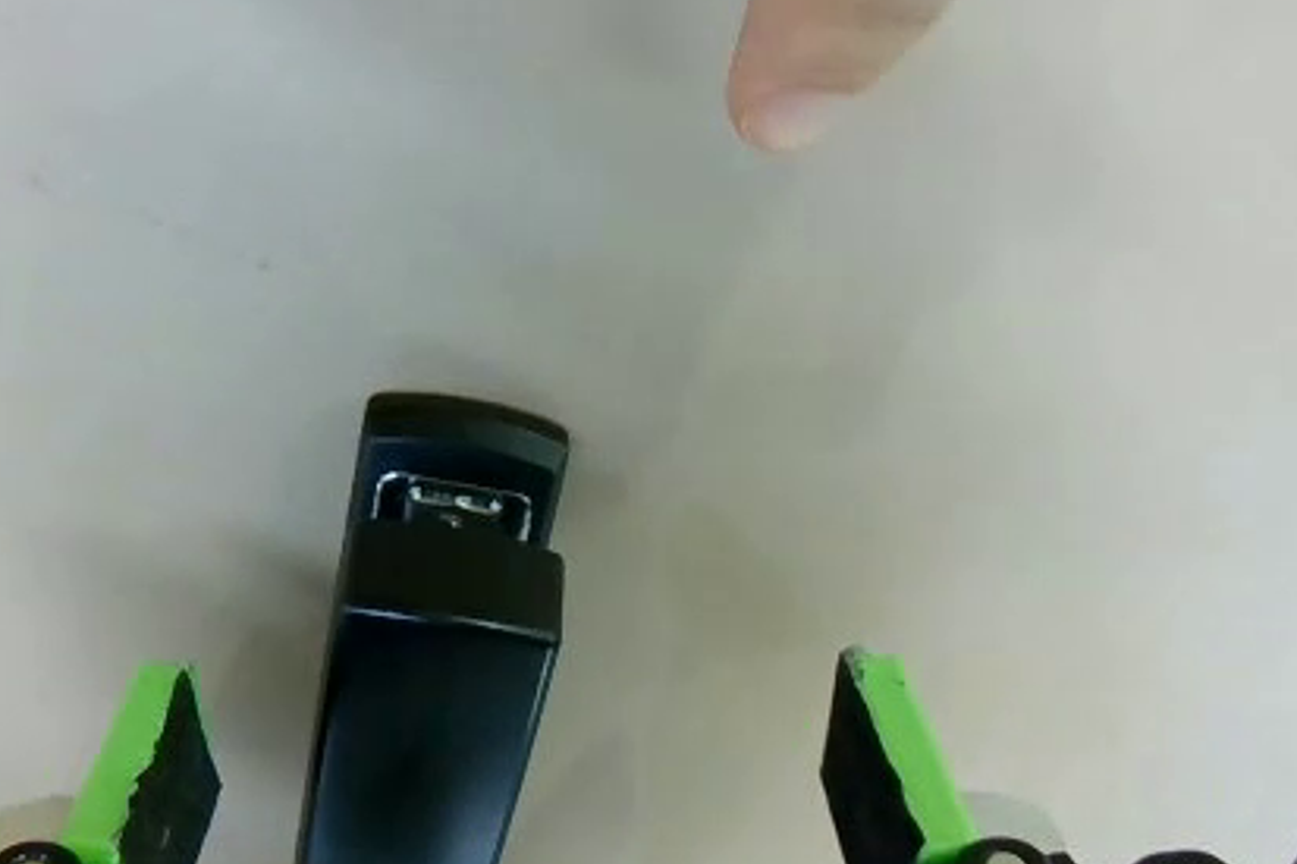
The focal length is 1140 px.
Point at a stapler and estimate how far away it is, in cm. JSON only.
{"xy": [425, 758], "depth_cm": 13.8}
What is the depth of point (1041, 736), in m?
0.199
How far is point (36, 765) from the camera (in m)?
0.195
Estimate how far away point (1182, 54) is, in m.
0.171
